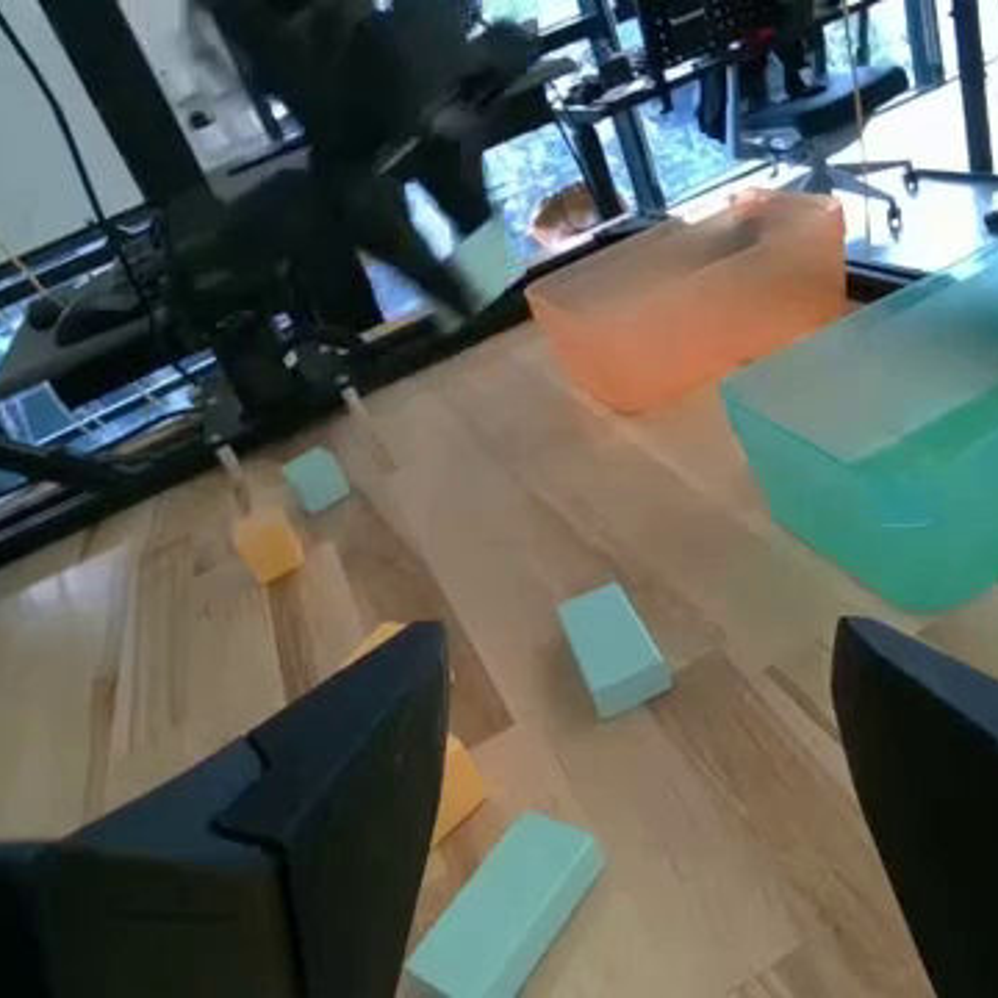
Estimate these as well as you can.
### Explaining to a person looking back at the camera: is the teal block located at (478, 955) on their left or right relative to the orange block located at (267, 544)?
Left.

### If every pixel's x is replaced by image width minus x, does the orange block located at (267, 544) then sit to the right or left of the teal block located at (478, 955)?
Right.

### If this were one lens of a stereo pair, which would show the larger disparity between left and right images: the orange block located at (267, 544) or the teal block located at (478, 955)?
The teal block.

### If you ran a tape measure from the lens to each object, which of the teal block located at (478, 955) or the orange block located at (267, 544) would give the smaller reading?
The teal block.

